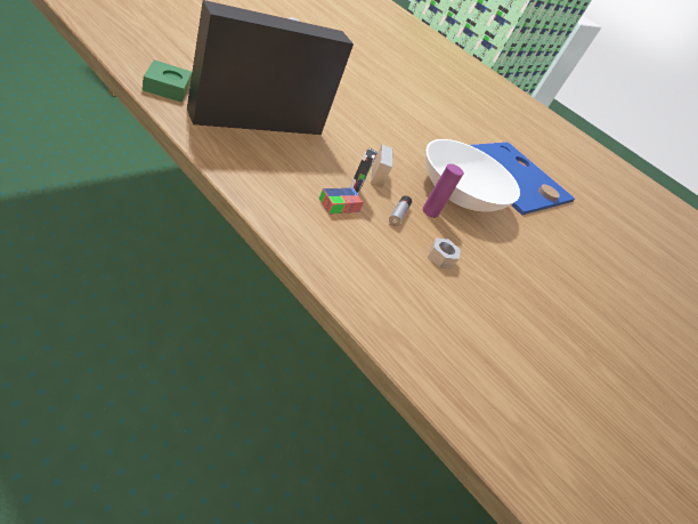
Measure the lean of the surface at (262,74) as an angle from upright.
0 deg

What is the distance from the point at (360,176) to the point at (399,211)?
3.0 in

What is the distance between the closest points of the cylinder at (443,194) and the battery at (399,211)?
0.9 in

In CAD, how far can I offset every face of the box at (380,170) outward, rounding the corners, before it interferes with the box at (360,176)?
1.3 in

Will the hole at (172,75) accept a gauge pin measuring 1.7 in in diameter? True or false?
false

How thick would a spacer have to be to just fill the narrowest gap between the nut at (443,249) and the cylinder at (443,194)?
2.8 in

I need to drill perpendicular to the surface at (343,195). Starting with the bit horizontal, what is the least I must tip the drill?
90 deg

